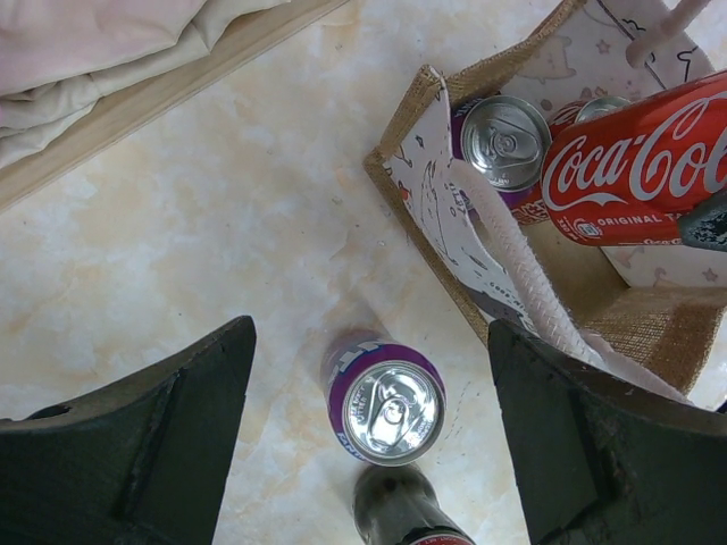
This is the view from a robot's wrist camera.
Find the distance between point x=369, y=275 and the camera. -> Depth: 34.3 centimetres.
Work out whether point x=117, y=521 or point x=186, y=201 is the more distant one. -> Point x=186, y=201 is deeper.
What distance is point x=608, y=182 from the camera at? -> About 18.5 centimetres.
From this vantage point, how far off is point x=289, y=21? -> Point x=289, y=21 sits about 32.1 centimetres away.
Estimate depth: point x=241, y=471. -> Its depth is about 31.9 centimetres.
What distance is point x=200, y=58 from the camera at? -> Point x=200, y=58 sits about 29.3 centimetres away.
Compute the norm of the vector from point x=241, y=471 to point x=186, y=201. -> That's roughly 20.0 centimetres.
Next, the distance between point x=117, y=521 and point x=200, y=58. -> I'd say 29.6 centimetres.
